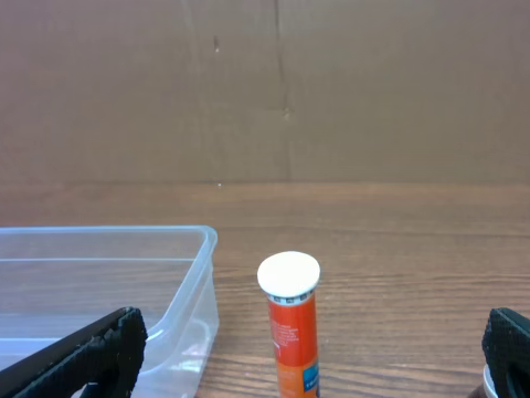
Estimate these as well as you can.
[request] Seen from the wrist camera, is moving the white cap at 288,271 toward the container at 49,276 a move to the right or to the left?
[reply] Left.
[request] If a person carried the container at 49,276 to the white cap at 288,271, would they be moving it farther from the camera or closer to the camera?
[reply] Closer.
